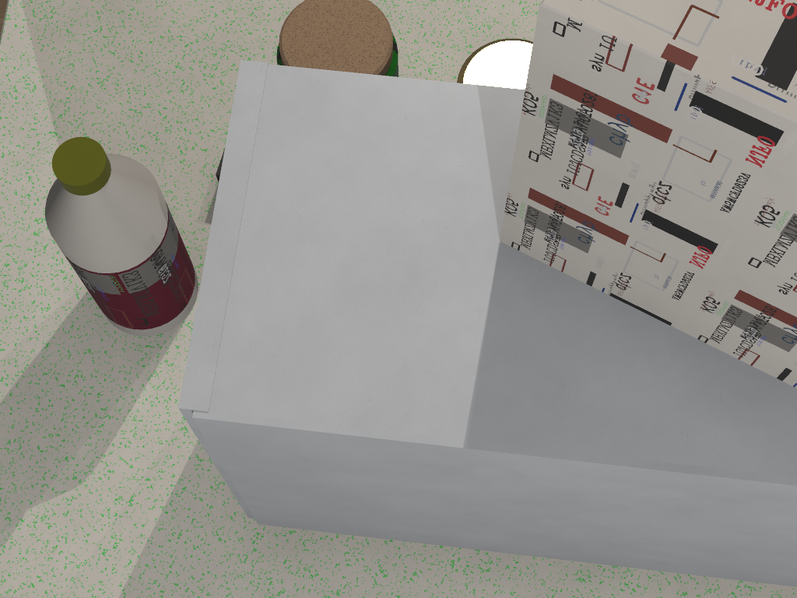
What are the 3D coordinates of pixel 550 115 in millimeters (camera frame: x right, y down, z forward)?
(58, -69, 498)

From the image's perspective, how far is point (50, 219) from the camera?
774mm

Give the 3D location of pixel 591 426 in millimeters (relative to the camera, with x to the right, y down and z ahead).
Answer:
(88, 58, 600)

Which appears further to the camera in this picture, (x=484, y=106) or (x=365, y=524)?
(x=365, y=524)

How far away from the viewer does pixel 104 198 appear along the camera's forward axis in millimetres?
747

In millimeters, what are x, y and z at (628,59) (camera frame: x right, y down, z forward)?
(77, -80, 438)

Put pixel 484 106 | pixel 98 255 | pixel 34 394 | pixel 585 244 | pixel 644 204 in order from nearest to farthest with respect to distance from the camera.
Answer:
pixel 644 204 → pixel 585 244 → pixel 484 106 → pixel 98 255 → pixel 34 394

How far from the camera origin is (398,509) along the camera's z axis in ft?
2.48

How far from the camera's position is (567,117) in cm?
49.3

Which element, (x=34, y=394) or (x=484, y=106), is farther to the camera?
(x=34, y=394)

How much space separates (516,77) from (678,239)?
33.9 centimetres

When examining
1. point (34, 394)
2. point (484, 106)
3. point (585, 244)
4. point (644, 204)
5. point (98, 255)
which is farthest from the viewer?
point (34, 394)

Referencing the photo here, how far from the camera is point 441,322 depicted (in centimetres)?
61.7

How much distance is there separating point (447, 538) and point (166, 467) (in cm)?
19.6

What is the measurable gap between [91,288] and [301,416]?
28.3 centimetres

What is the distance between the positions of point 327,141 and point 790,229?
25.1 cm

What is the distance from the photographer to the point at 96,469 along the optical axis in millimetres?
877

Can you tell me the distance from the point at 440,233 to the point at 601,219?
0.10 metres

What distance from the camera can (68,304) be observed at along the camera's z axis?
0.92 m

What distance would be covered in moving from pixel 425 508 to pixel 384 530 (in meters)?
0.09

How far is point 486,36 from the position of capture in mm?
986

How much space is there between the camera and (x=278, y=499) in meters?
0.77
